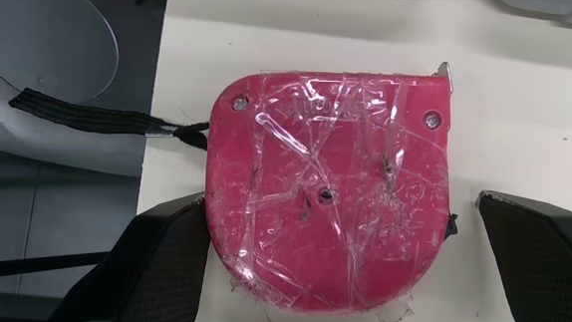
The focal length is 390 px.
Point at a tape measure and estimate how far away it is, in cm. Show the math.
Location: (329, 185)
Edge pixels: (205, 199), (447, 193)
Size in the image = sqrt((447 - 205)^2 + (199 - 193)^2) = 242 px
Actual size ≈ 5.4 cm
Distance from the camera = focal length * actual size / size in the image = 390 * 5.4 / 242 = 8.7 cm
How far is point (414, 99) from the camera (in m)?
0.089
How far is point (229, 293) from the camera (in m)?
0.098
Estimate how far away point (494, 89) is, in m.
0.106
